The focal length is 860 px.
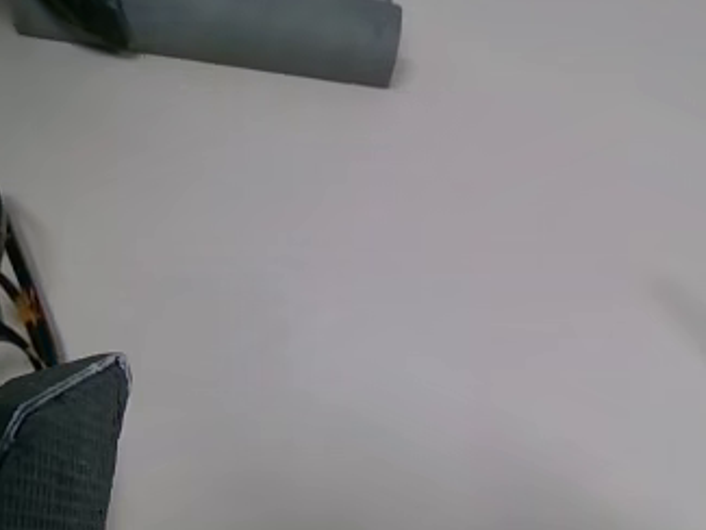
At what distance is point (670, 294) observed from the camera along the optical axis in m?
0.284

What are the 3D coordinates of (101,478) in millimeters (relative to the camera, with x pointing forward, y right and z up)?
(90, -27, -23)

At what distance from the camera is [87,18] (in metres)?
0.331

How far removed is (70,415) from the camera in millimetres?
82

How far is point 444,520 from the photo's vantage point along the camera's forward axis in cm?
19.6

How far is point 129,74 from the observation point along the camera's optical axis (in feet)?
1.090

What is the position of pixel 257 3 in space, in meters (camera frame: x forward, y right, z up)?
(0.336, -0.037, 0.100)

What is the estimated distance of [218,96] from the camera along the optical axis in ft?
1.087

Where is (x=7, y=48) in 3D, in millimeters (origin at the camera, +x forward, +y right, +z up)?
(331, -132, 83)

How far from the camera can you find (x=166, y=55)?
13.66 inches

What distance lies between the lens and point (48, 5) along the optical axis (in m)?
0.329

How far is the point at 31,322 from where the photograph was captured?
225 millimetres
